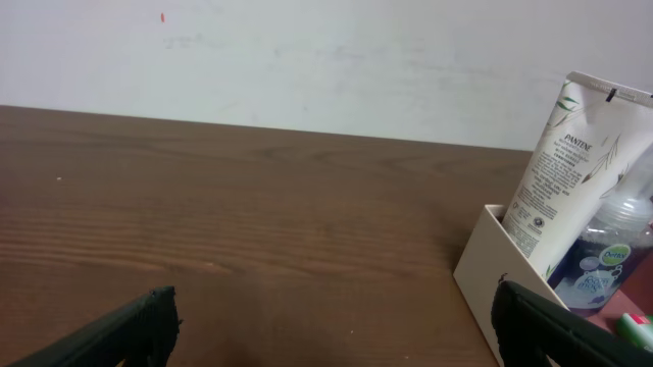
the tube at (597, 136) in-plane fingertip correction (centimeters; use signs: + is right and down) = (17.8, -0.5)
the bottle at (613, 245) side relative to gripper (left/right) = right
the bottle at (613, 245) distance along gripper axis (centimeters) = 14.5
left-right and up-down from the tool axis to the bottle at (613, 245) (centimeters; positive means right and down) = (23.0, 8.8)
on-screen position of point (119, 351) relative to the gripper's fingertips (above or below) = below
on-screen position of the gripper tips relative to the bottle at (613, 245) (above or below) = below
